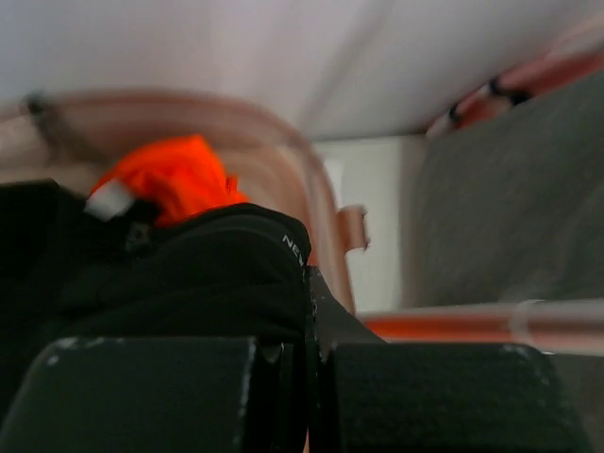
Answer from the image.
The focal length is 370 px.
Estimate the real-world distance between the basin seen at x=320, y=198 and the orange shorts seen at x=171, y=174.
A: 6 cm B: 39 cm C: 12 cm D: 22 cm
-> C
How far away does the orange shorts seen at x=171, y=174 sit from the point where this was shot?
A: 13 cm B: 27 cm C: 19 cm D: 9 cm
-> B
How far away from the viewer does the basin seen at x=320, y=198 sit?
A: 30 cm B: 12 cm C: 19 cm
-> A
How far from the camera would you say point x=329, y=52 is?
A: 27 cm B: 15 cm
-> A
